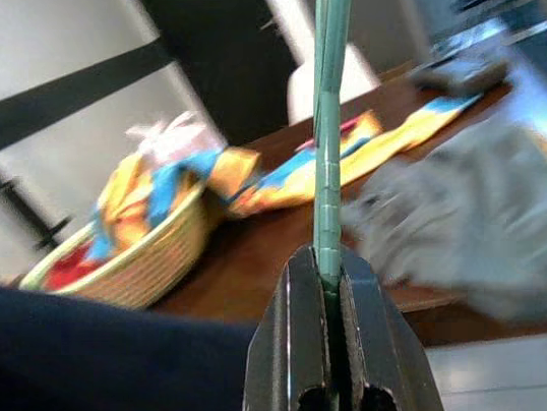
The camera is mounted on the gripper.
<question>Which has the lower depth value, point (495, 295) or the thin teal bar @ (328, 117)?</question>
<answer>The thin teal bar @ (328, 117) is closer.</answer>
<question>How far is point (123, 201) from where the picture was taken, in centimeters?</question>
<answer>Maybe 55.4 cm.</answer>
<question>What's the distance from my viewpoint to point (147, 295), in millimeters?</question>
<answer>Roughly 463 mm.</answer>
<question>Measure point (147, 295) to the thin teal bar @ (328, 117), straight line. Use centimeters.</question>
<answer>Close to 41.6 cm.</answer>
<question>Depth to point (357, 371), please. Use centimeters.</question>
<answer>About 6.7 cm.</answer>
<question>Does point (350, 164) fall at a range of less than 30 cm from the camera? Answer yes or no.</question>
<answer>no</answer>
